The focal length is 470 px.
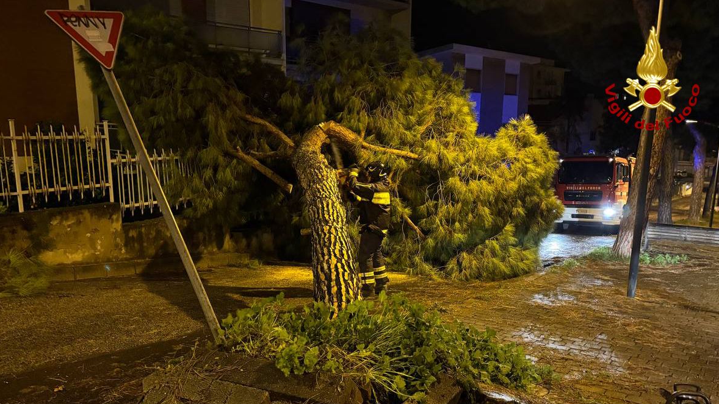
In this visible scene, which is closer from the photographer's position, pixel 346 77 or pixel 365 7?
pixel 346 77

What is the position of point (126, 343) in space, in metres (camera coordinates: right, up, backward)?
(-2.12, -1.29, -4.29)

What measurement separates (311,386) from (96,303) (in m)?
3.76

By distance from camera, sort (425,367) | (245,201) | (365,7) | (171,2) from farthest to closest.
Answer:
(365,7) > (171,2) > (245,201) > (425,367)

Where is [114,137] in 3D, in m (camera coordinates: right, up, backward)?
(-5.24, 1.38, -10.06)

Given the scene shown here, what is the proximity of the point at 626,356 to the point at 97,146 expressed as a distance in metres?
7.38

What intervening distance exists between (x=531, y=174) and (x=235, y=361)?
21.8 feet

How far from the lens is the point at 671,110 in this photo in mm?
7785

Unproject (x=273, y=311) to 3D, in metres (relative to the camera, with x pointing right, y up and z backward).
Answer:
(-0.66, -0.85, -3.65)

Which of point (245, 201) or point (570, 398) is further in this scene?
point (245, 201)

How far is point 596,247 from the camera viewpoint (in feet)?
39.1

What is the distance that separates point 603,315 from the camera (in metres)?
6.16

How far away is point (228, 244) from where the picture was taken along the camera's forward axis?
818 centimetres

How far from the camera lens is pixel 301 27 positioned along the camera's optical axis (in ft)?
25.9

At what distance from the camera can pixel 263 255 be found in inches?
338

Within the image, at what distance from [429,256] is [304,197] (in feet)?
9.67

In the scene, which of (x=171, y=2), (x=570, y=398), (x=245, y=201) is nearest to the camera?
(x=570, y=398)

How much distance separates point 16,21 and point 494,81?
2260 centimetres

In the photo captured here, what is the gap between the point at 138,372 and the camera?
12.1 ft

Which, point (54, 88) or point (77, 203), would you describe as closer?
point (77, 203)

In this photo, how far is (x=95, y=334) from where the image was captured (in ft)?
14.6

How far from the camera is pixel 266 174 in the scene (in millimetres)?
7633

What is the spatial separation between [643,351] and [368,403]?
11.8ft
